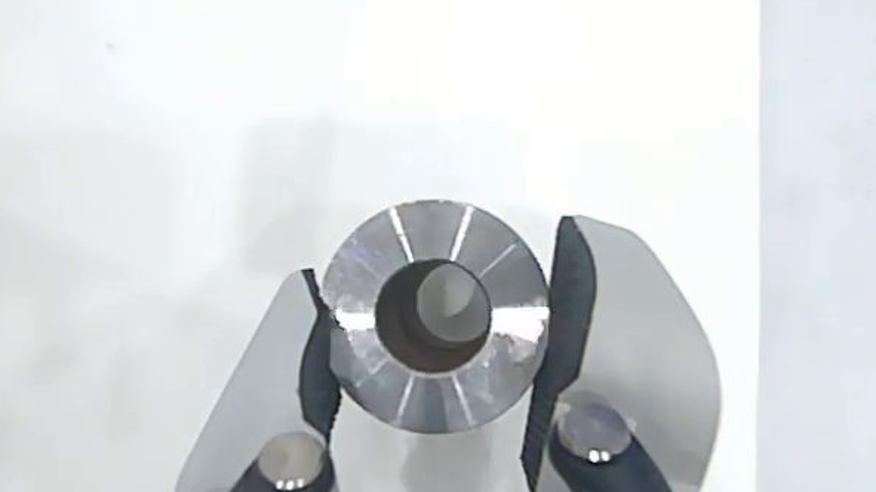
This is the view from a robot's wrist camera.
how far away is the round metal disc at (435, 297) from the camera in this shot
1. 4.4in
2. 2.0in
1. 4.4in
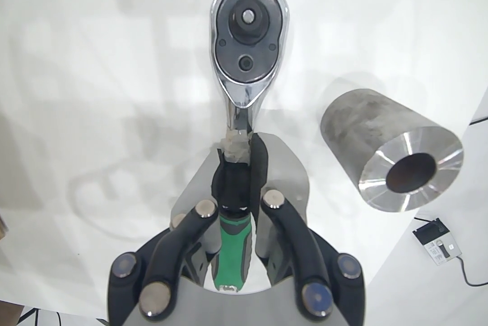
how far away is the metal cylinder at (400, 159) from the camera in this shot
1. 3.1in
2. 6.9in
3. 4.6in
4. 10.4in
1. 3.1in
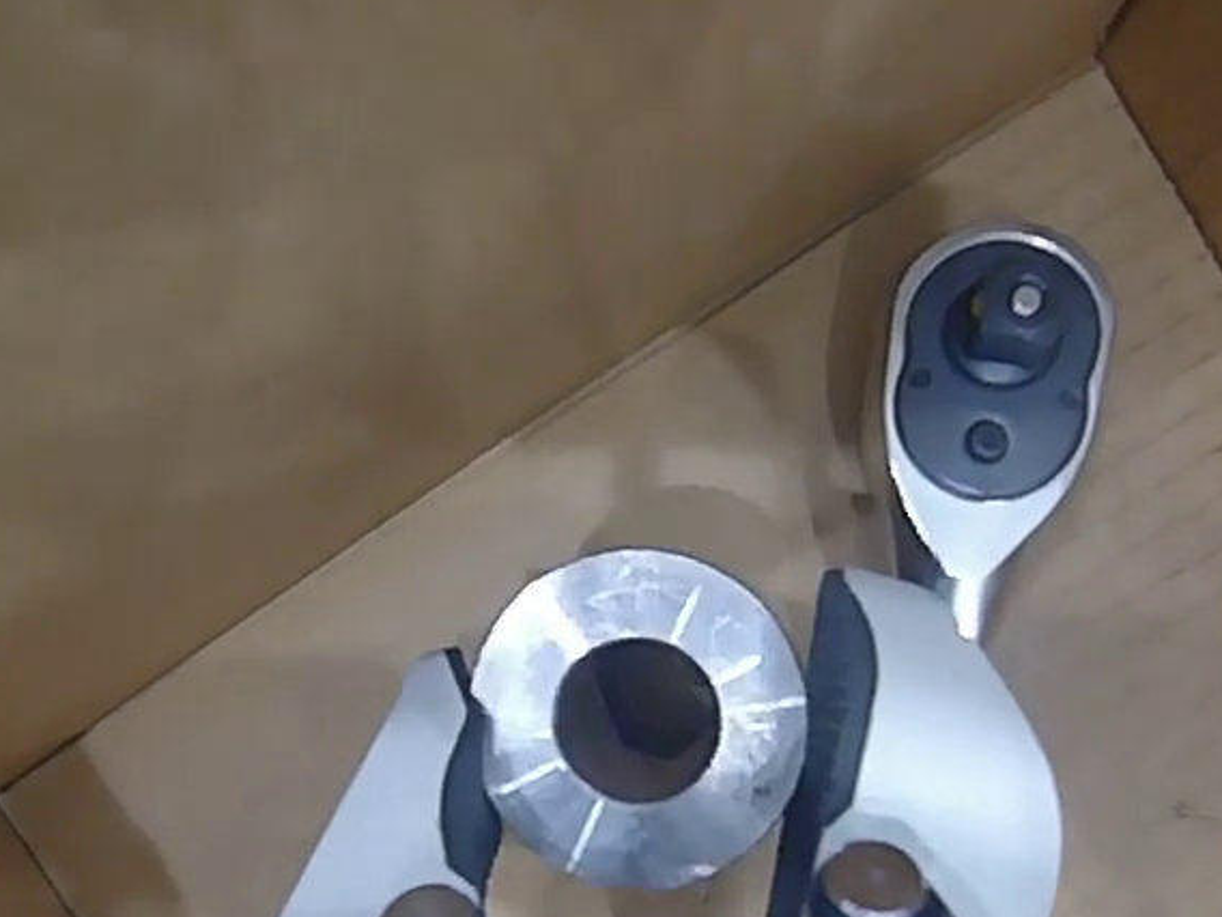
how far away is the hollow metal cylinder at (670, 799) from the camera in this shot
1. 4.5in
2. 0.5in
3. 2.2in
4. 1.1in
1. 4.5in
